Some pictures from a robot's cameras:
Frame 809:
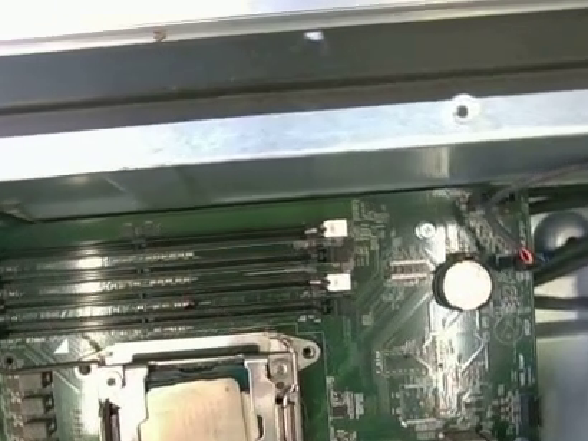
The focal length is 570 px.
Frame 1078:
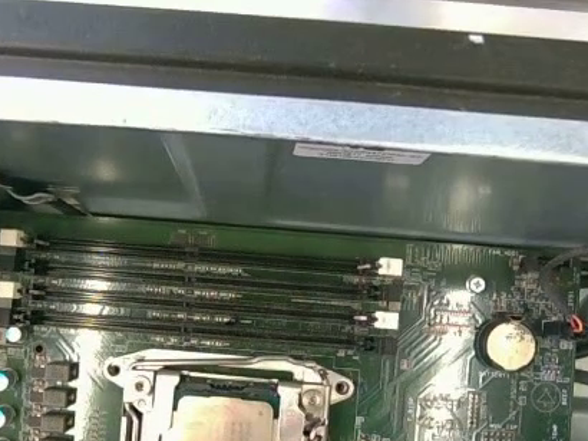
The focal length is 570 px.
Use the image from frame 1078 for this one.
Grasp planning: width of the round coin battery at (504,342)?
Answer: Around 2.4 centimeters.
